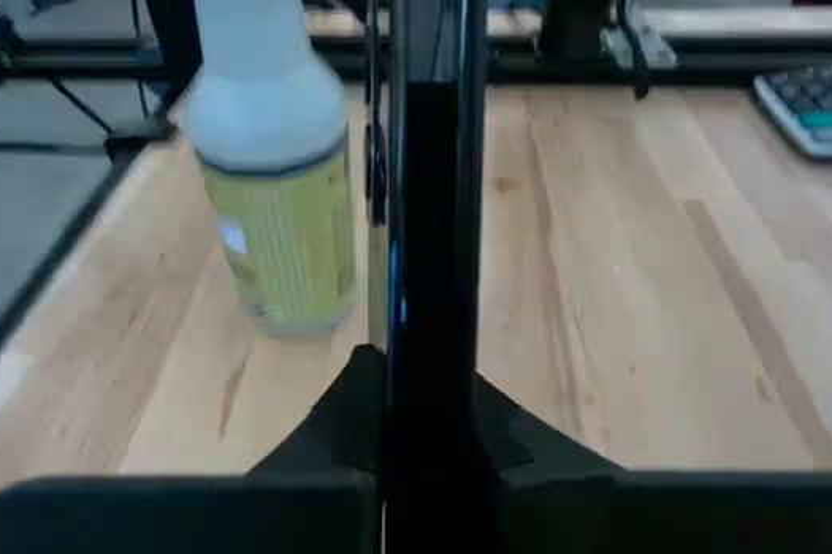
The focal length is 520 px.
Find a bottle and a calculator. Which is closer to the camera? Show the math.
Bottle: at (267, 95), depth ~ 18.9 cm
Calculator: at (812, 95), depth ~ 39.3 cm
Comparison: 18.9 < 39.3
Closer: bottle
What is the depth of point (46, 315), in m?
0.301
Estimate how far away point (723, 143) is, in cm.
38.4
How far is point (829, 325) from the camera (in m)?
0.267
